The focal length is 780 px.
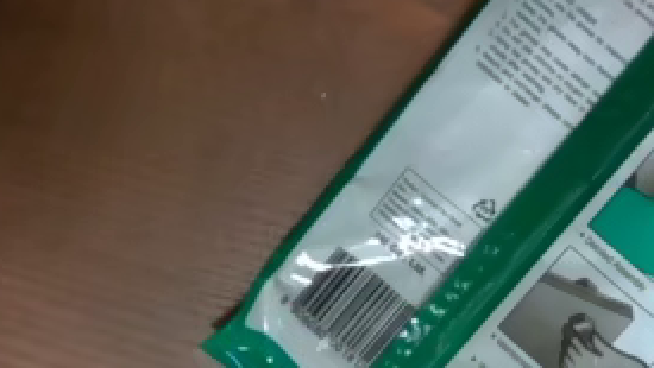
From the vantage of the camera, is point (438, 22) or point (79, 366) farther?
point (79, 366)

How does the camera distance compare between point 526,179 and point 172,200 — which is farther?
point 172,200

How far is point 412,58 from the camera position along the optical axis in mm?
282

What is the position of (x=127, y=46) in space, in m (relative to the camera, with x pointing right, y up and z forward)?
(-0.070, 0.048, 0.303)

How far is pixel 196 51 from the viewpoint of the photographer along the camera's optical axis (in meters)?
0.298

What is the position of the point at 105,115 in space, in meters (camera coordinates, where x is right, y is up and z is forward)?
(-0.079, 0.024, 0.307)

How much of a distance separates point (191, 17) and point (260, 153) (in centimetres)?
5.3

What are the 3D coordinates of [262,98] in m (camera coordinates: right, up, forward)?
(-0.022, 0.030, 0.295)

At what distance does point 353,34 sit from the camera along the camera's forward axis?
0.286m

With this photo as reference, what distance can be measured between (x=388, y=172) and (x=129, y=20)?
109 millimetres

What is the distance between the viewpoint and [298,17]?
0.948ft

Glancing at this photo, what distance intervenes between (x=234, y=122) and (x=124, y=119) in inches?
1.60

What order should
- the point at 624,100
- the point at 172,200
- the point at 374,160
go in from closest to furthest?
the point at 624,100 < the point at 374,160 < the point at 172,200

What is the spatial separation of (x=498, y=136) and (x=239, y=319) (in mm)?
117

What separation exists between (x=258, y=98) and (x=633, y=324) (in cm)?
15.7

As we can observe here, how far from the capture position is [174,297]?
31.0cm

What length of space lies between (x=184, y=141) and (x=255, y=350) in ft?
0.268

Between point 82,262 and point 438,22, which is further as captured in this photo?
point 82,262

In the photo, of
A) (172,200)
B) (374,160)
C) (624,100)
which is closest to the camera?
(624,100)

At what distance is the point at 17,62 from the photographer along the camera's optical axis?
1.022ft

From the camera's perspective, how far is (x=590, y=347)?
0.844 feet

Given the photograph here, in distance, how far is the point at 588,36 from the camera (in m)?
0.255

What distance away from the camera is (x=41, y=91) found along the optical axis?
31.1 centimetres
